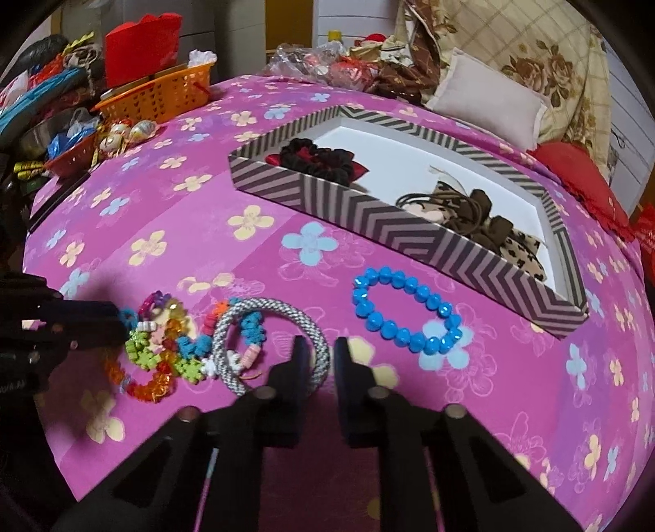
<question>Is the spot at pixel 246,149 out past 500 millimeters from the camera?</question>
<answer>no</answer>
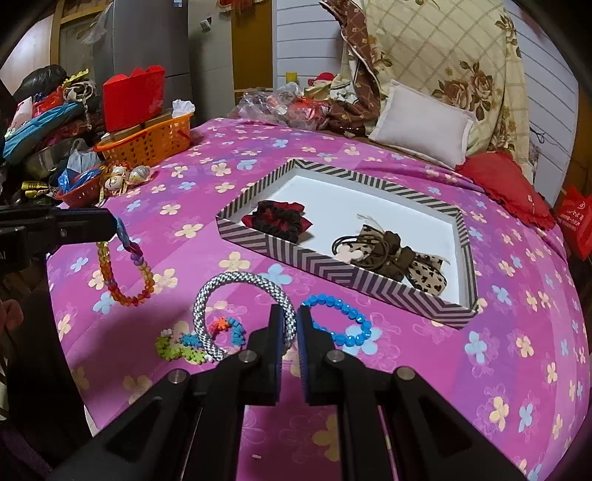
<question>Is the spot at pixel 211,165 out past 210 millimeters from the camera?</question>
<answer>yes</answer>
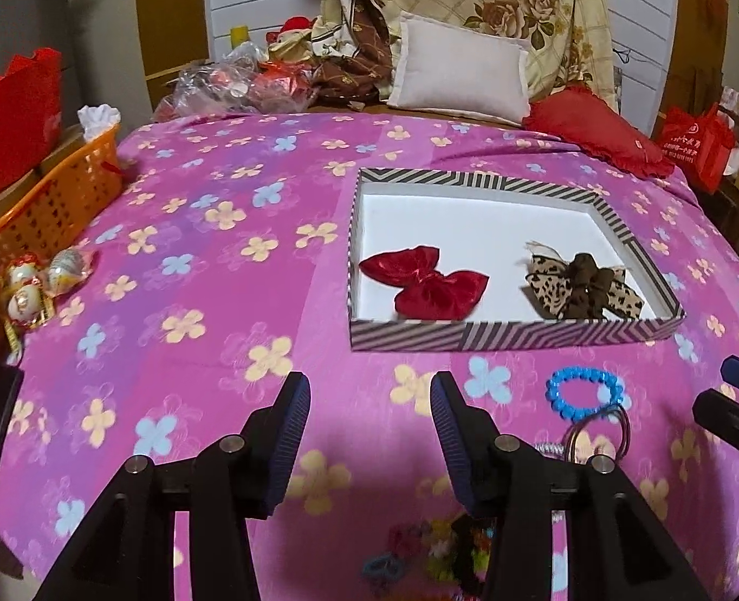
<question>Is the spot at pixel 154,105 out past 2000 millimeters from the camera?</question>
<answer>no</answer>
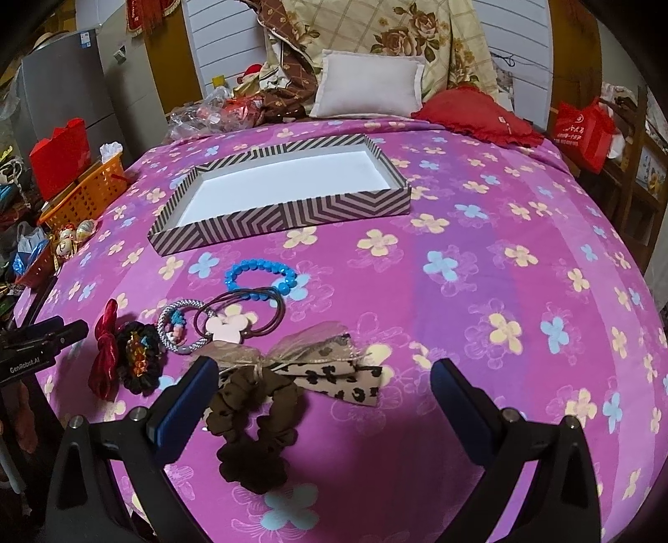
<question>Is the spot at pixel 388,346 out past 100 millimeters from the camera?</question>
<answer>yes</answer>
